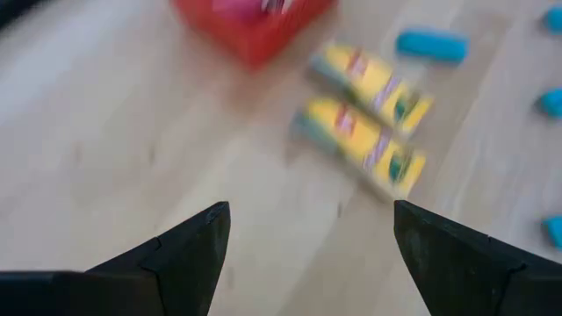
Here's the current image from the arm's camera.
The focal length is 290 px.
Q: Which direction, left or right, aligns the end effector with the yellow crayon pack at <356, 70>?
A: Right
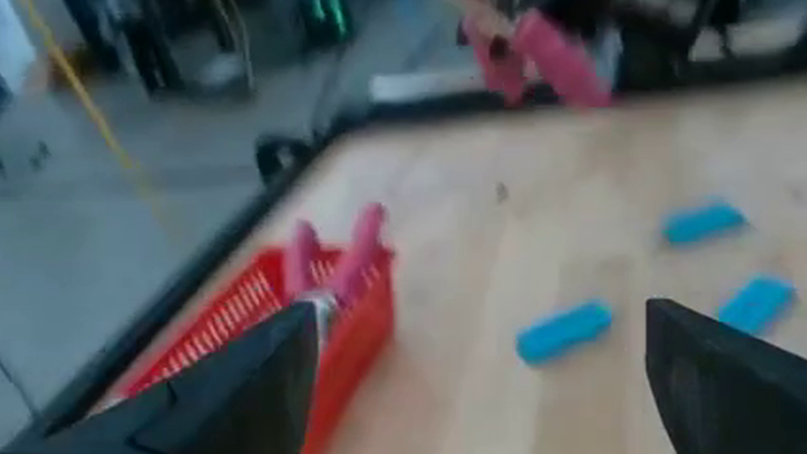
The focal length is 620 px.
Q: Which direction, left or right, aligns the end effector with the blue eraser at <576, 328>?
A: Right
